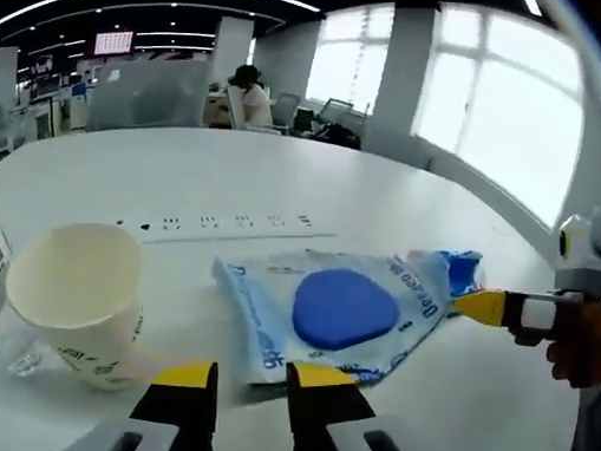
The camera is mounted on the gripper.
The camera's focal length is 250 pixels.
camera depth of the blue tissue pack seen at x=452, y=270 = 28.9 cm
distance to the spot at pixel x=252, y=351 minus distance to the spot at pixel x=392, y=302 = -8.4 cm
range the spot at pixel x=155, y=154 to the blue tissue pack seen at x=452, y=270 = 58.0 cm
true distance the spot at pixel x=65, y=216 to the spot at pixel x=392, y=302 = 40.7 cm
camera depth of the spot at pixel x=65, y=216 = 22.1 cm
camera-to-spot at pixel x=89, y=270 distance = 9.5 cm
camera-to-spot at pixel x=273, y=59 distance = 481.1 cm
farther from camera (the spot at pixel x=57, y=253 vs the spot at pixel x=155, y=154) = the spot at pixel x=155, y=154
